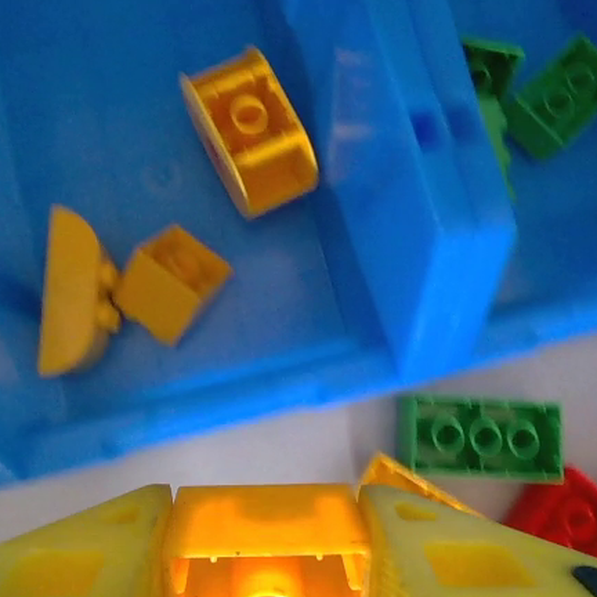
<question>Shifting the yellow-orange lego at [250, 130] which way, left or right in the camera view, would widen the horizontal gap between it and the green brick at [447, 434]?</question>
<answer>left</answer>
<question>If you stood facing the lens, would the green brick at [447, 434] be on your right compared to the yellow-orange lego at [250, 130]?</question>
<answer>no</answer>
<question>If you pan a magnifier upward starting at the photo's bottom edge, which of the green brick at [447, 434] or the yellow-orange lego at [250, 130] does it pass over first?</question>
<answer>the green brick</answer>
